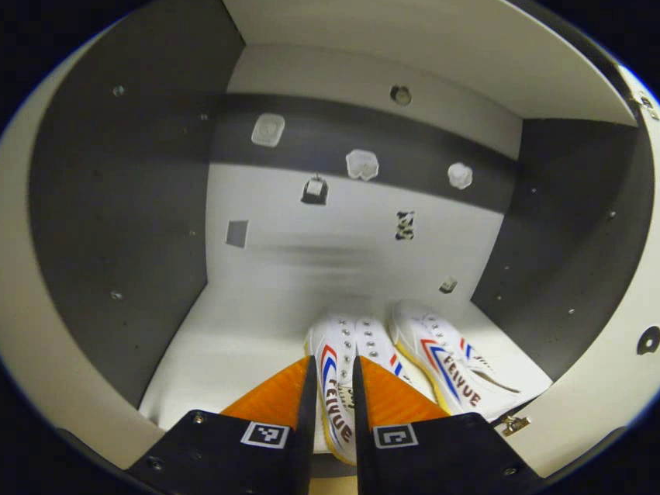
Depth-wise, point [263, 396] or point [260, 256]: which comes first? point [263, 396]
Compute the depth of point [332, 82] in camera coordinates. 26.1 centimeters
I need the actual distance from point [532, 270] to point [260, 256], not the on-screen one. 42.6 centimeters
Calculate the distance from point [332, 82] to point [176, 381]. 43.3 centimeters
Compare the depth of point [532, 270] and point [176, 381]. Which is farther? point [532, 270]
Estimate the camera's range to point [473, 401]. 15.4 centimeters
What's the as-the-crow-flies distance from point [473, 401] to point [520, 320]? 23.1 centimeters
